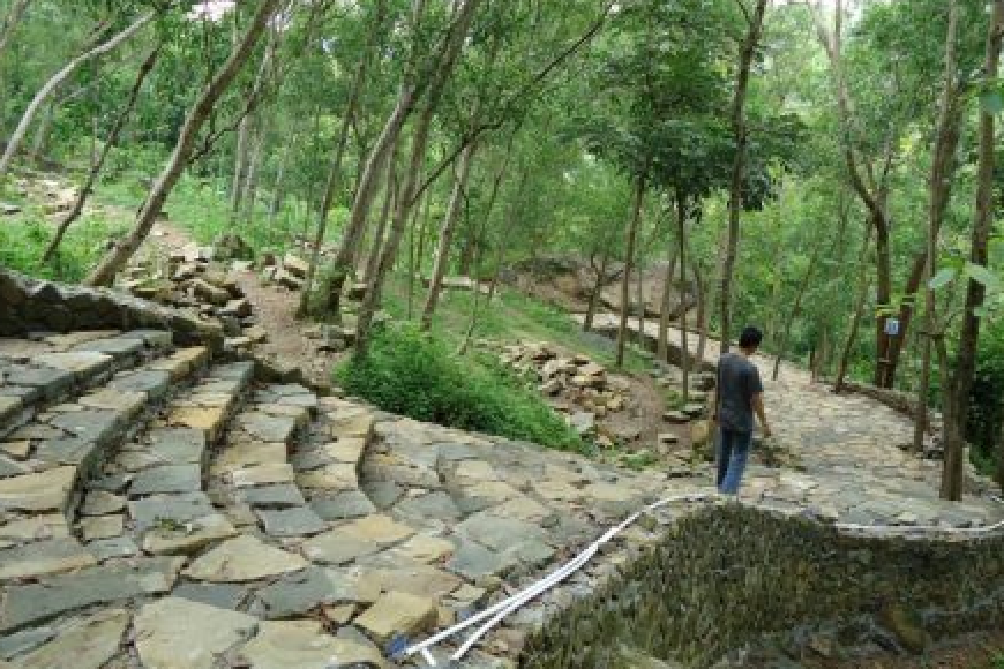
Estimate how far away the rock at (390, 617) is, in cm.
302.5
